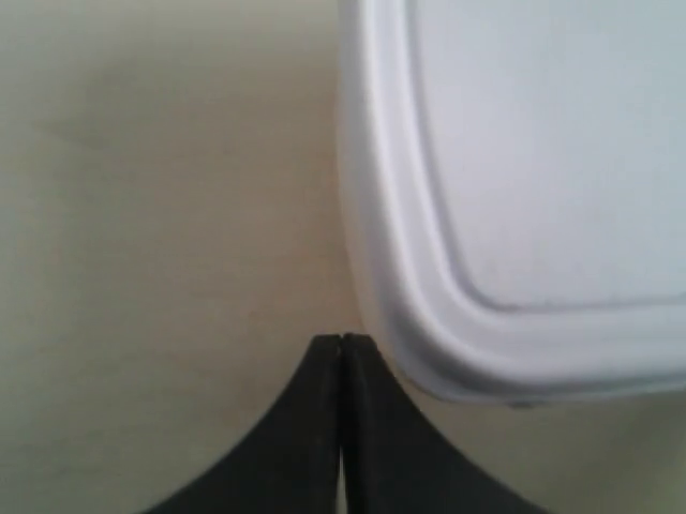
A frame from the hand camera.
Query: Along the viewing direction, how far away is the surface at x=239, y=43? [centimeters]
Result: 18.6 centimeters
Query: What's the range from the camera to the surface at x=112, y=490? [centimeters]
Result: 13.9 centimeters
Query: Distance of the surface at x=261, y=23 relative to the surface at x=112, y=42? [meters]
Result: 0.051 meters
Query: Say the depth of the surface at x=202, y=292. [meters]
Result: 0.158 meters
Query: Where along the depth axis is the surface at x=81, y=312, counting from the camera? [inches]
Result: 6.0 inches
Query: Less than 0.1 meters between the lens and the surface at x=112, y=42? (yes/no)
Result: no
